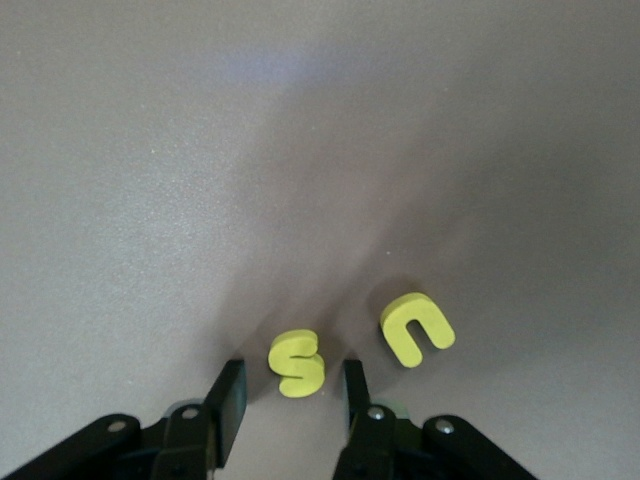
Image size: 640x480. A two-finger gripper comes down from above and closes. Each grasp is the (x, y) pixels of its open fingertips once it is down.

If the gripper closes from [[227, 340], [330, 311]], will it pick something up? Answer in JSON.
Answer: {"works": false, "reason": "slips"}

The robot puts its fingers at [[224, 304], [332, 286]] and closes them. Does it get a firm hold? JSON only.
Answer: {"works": false, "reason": "misses"}

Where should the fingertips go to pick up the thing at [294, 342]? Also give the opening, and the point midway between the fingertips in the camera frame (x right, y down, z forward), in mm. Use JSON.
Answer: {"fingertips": [[246, 373], [349, 348]], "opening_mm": 42, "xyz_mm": [-10, 48, 153]}

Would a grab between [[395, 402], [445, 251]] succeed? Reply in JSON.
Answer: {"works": true}

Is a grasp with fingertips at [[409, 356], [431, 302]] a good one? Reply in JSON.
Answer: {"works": false, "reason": "too_narrow"}

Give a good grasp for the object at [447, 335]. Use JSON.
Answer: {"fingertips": [[364, 356], [463, 294]]}

